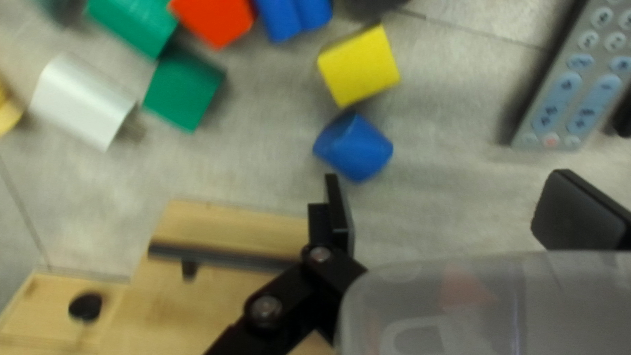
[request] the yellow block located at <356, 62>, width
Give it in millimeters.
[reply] 41 millimeters
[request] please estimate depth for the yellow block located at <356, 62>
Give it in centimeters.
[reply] 20.4 centimeters
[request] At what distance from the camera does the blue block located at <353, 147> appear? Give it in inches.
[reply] 9.7 inches
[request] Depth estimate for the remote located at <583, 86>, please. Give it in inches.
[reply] 8.4 inches
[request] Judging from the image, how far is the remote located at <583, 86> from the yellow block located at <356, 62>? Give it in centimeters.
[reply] 14.0 centimeters
